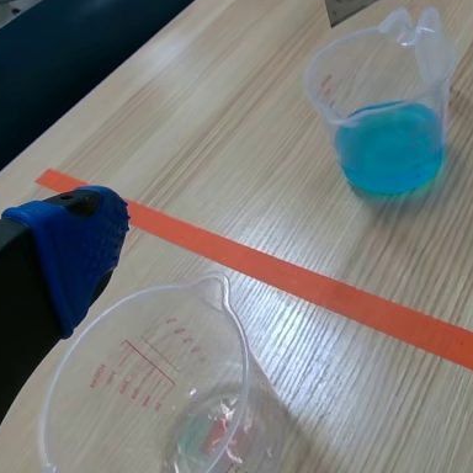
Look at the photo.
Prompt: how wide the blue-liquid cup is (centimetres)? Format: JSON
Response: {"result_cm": 7.5}

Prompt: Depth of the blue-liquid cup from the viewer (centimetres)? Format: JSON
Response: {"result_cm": 35.9}

